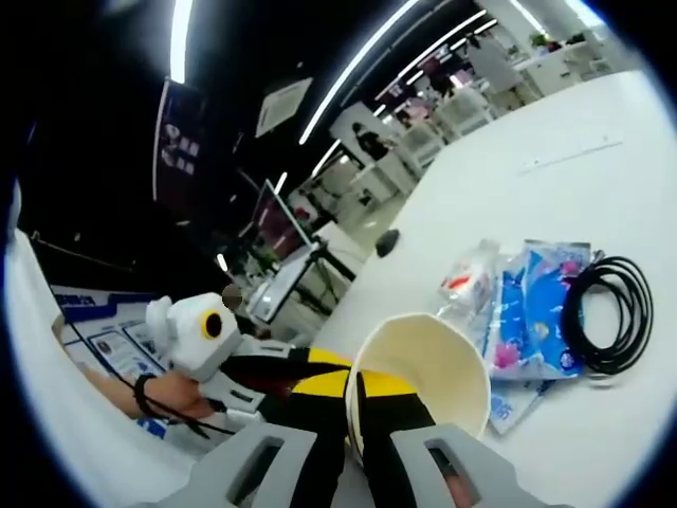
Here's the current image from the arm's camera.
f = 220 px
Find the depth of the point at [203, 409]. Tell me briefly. About 6.8 inches from the camera.
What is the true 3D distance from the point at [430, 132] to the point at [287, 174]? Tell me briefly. About 148.3 inches apart.
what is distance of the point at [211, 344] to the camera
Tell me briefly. Approximately 6.3 inches.
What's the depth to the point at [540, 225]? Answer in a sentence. The depth is 9.4 inches.
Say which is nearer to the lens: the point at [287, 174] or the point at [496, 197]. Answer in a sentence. I'd say the point at [496, 197].
